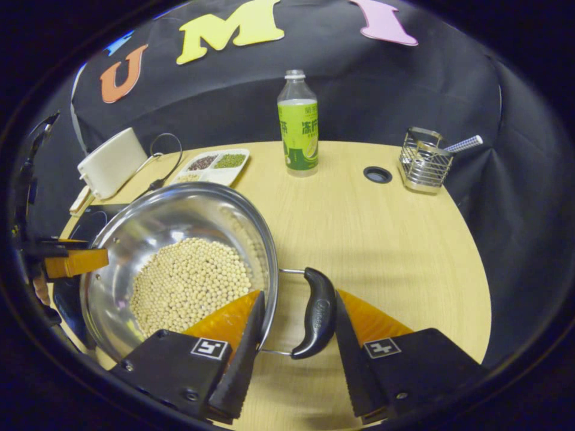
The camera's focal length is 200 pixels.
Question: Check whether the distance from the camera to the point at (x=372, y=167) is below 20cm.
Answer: no

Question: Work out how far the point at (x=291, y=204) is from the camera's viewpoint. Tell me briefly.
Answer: The point at (x=291, y=204) sits about 29.3cm away.

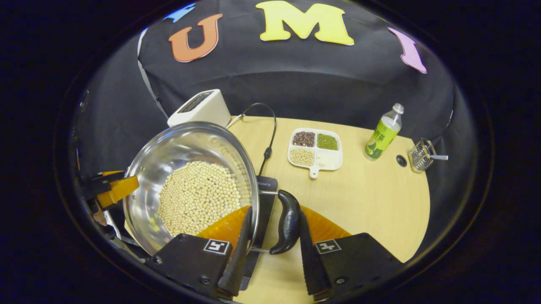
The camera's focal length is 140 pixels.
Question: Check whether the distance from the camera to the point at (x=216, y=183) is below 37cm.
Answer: yes

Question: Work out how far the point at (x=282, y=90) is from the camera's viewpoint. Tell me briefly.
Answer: The point at (x=282, y=90) sits about 52.0cm away.

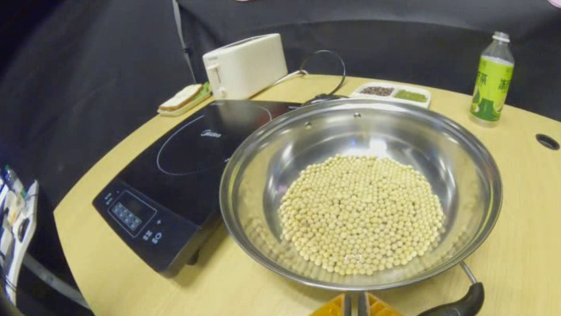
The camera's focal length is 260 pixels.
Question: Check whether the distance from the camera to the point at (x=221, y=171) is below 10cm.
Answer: no

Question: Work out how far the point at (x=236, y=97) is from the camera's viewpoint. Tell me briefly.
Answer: The point at (x=236, y=97) sits about 62.2cm away.

